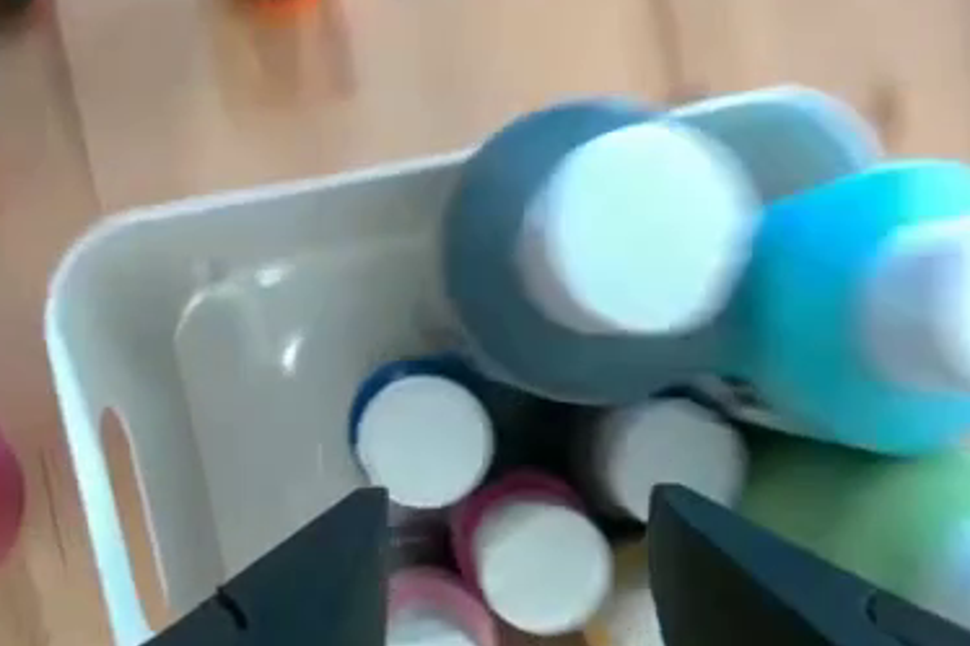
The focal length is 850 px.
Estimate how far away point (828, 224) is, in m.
0.14
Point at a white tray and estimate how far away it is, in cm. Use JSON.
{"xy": [234, 299], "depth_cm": 26.4}
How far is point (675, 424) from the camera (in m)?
0.17
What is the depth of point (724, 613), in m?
0.08
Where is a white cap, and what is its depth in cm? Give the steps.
Location: (644, 214)
Opposite edges: (534, 203), (745, 256)
Span in pixels = sqrt((745 - 534)^2 + (256 - 203)^2) = 218 px
Real span: about 2.8 cm
Distance = focal length * real span / span in pixels = 850 * 2.8 / 218 = 10.9 cm
